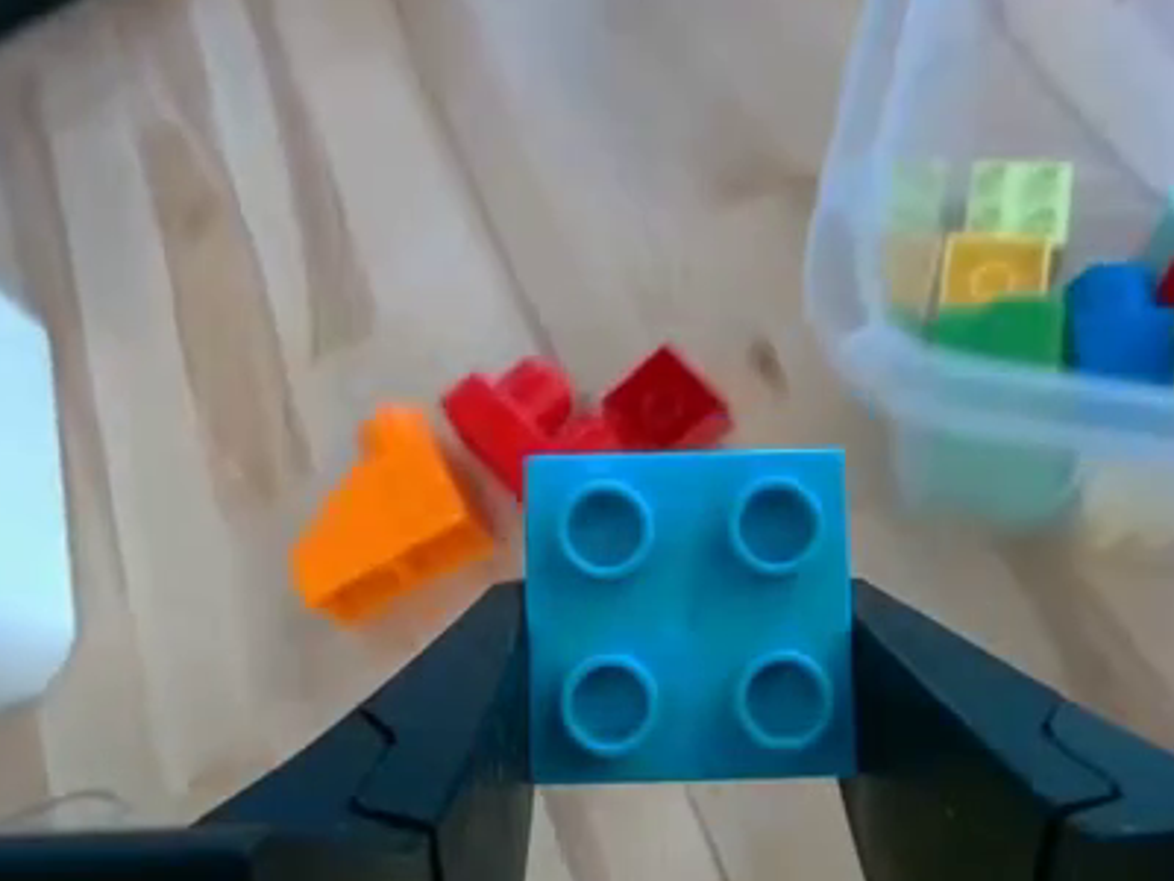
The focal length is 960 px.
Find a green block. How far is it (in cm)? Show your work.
Location: (1016, 186)
Endpoints: (971, 192), (1070, 205)
Span in pixels = √((1070 − 971)² + (205 − 192)²) = 100 px
Physical span ≈ 3.1 cm
Depth = focal length × physical span ÷ span in pixels = 960 × 3.1 ÷ 100 = 29.8 cm
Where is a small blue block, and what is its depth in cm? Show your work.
Location: (685, 541)
Endpoints: (684, 452), (694, 778)
Span in pixels = √((694 − 684)² + (778 − 452)²) = 326 px
Physical span ≈ 3.0 cm
Depth = focal length × physical span ÷ span in pixels = 960 × 3.0 ÷ 326 = 8.8 cm
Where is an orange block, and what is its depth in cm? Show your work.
Location: (397, 527)
Endpoints: (291, 561), (452, 471)
Span in pixels = √((452 − 291)² + (561 − 471)²) = 184 px
Physical span ≈ 6.3 cm
Depth = focal length × physical span ÷ span in pixels = 960 × 6.3 ÷ 184 = 32.9 cm
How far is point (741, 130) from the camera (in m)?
0.375
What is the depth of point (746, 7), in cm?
39.6
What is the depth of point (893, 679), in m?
0.083
